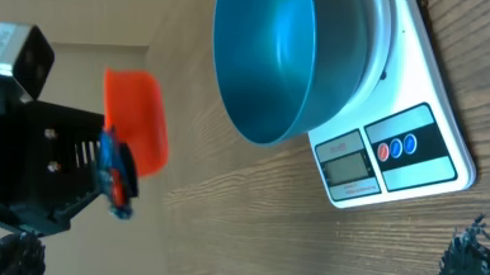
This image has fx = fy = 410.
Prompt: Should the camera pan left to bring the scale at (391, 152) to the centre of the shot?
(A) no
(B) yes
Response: (A)

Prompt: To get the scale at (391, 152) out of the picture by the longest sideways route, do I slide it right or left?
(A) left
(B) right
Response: (A)

